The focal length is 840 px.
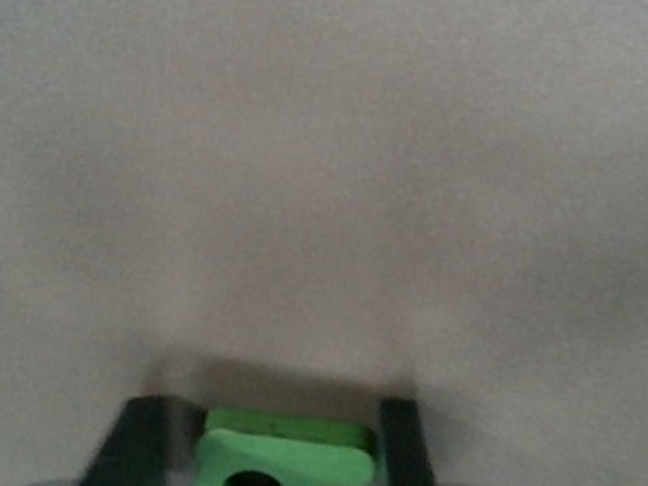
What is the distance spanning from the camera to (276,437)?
0.15 meters

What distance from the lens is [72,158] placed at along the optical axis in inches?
5.76

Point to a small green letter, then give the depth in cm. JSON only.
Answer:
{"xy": [257, 484], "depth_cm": 16.1}

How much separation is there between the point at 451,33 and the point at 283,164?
0.119 ft

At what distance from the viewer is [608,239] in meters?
0.15

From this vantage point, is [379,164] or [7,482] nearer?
[379,164]

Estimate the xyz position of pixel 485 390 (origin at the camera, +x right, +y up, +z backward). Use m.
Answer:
(0.029, -0.027, -0.156)

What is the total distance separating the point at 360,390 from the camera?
0.16 meters

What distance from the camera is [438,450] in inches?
6.28

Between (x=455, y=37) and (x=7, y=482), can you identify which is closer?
(x=455, y=37)

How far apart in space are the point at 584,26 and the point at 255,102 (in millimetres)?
57

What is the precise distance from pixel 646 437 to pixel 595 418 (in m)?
0.01

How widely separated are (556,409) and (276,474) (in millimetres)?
52

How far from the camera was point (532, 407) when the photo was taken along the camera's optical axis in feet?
0.51

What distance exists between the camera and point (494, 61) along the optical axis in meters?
0.14

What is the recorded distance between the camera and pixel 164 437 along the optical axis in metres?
0.16

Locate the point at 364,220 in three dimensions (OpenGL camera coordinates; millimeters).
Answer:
(7, 4, -147)

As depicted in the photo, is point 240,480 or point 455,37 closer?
point 455,37
